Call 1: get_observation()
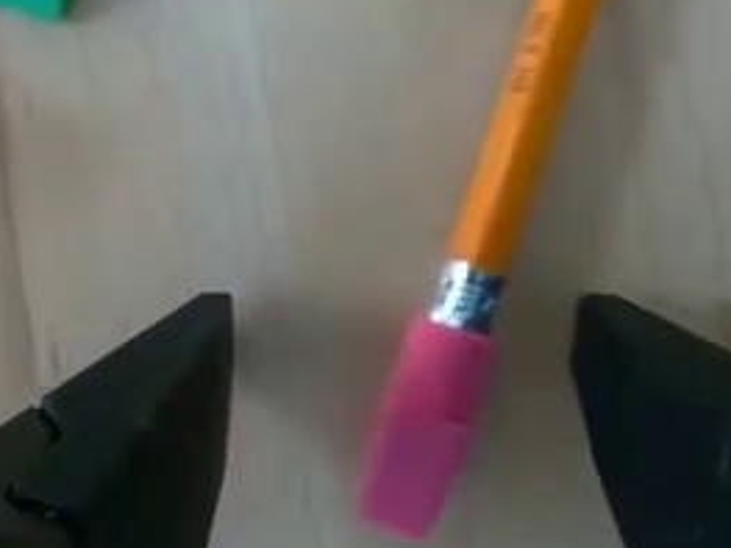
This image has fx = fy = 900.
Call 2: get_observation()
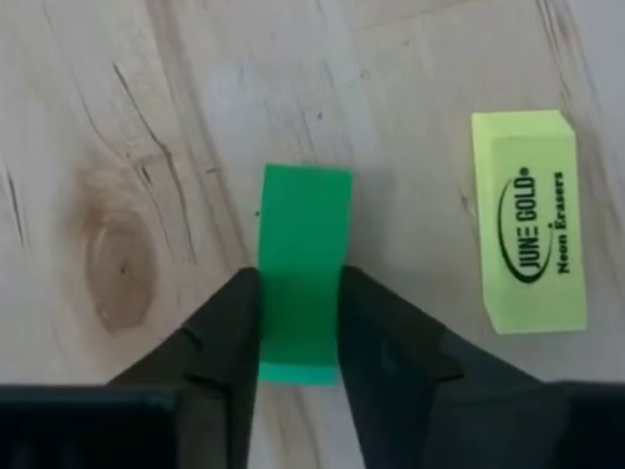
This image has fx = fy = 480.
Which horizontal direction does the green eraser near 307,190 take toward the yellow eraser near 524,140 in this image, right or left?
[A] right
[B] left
A
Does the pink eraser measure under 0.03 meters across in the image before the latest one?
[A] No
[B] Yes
B
